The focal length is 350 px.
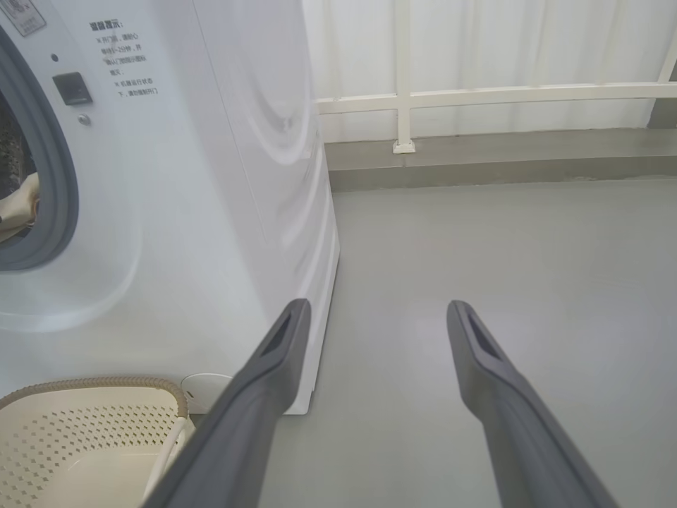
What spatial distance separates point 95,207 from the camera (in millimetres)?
339

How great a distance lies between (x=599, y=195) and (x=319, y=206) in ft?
2.79

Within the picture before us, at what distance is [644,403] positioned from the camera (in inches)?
17.79

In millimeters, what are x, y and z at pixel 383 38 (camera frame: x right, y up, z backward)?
(135, 646, -1076)

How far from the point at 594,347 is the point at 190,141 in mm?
656

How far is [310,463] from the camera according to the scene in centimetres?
46.3

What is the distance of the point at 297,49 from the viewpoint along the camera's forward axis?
0.53 meters

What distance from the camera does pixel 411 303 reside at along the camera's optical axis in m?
0.70

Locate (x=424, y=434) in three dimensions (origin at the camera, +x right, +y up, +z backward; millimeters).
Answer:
(122, -259, -472)

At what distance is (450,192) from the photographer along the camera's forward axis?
106.9 cm

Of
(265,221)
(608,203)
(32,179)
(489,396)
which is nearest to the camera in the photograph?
(489,396)

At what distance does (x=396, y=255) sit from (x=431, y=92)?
634mm

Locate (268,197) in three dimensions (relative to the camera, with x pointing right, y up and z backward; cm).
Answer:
(-7.8, 6.1, -39.4)

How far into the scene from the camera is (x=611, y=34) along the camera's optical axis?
95.9 centimetres

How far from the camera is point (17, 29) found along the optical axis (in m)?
0.26

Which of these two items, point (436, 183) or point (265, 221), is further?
point (436, 183)

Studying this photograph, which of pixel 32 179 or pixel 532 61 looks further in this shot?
pixel 532 61

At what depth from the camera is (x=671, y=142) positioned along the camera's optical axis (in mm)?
1021

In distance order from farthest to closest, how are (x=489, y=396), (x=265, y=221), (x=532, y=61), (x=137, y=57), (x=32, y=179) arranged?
(x=532, y=61)
(x=32, y=179)
(x=265, y=221)
(x=137, y=57)
(x=489, y=396)

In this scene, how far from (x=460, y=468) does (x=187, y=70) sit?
51.7 centimetres

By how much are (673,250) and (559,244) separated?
24.5 centimetres

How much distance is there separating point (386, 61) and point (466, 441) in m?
1.08

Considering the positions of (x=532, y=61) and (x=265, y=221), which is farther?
(x=532, y=61)
